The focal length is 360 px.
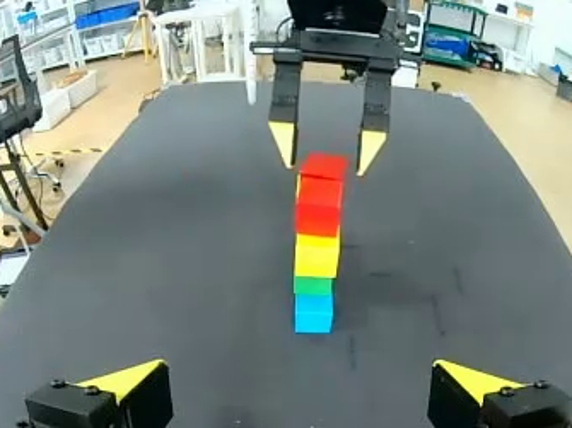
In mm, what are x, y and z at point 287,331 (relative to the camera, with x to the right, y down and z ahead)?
(1, 100, 297)

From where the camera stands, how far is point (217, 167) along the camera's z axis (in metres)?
0.497

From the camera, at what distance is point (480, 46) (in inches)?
135.44

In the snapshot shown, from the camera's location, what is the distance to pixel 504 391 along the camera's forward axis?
0.213ft

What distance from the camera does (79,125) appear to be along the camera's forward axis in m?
2.532

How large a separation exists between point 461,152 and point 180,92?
578 millimetres

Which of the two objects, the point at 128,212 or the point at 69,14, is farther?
the point at 69,14

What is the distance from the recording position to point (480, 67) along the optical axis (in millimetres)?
3563

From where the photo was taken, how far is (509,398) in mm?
60

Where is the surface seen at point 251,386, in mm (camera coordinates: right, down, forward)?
(-29, 134, 259)

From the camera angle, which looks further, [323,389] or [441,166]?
[441,166]

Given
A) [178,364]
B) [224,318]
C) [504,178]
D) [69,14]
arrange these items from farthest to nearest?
[69,14], [504,178], [224,318], [178,364]

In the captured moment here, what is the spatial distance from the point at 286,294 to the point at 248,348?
2.60 inches

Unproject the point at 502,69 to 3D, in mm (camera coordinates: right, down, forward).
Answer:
(2568, -1828, 3554)

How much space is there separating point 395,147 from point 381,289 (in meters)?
0.282

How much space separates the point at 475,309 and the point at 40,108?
83.83 inches

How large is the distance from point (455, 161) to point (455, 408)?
19.74 inches

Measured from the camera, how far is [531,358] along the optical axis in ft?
0.826

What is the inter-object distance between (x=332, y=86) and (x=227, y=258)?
1.699 ft

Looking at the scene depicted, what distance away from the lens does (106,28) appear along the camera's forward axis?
3.715 meters

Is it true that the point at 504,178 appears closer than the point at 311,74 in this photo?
Yes

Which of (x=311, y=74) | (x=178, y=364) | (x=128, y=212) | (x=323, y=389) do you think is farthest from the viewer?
(x=311, y=74)

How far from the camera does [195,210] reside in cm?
42.7
